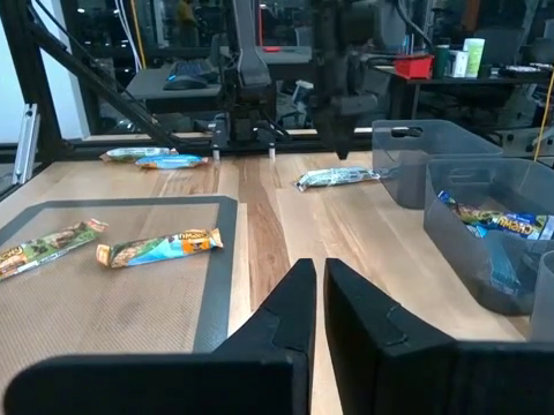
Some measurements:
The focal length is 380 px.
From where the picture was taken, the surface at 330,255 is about 41.9cm away.
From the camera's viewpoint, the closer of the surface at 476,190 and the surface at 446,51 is the surface at 476,190.
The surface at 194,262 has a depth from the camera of 40.9cm.
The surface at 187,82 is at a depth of 113.0cm.
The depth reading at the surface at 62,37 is 67.1cm.
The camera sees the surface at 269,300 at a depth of 7.7cm.
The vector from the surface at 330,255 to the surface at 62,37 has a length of 62.3cm.
